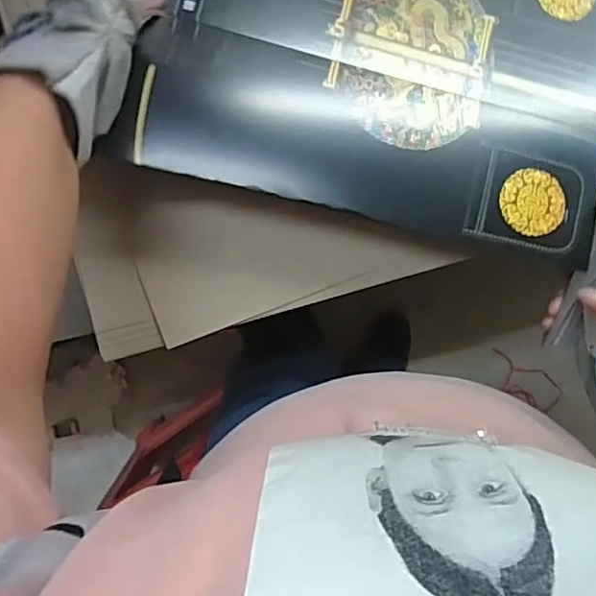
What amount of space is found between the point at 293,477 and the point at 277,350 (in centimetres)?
66.7

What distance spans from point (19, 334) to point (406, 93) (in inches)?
12.57

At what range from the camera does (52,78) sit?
36.5cm

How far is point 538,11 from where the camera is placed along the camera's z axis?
0.47 meters

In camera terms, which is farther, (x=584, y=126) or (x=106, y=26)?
(x=584, y=126)

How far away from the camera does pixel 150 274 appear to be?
52.1 cm

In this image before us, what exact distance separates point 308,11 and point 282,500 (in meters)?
0.39

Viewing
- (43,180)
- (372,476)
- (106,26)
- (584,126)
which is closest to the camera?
(372,476)

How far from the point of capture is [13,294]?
30.3 centimetres

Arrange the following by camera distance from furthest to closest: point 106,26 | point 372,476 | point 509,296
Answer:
point 509,296 > point 106,26 > point 372,476

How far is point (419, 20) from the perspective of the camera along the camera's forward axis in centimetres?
45.4

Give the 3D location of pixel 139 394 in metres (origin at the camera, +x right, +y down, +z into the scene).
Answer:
(-0.352, 0.218, 1.374)

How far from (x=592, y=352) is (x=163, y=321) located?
36.0 centimetres

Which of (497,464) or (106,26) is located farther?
(106,26)

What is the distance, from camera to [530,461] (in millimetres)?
238

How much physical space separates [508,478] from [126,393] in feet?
4.05

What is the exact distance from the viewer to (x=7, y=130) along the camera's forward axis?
34.1cm

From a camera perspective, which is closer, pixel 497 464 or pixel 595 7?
pixel 497 464

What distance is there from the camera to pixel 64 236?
1.199ft

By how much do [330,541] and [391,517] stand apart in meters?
0.02

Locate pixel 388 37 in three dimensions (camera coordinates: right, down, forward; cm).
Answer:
(7.3, -20.8, 45.2)

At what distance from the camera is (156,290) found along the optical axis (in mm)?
523

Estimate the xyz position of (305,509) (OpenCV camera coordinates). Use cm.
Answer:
(0.3, 7.2, 20.2)
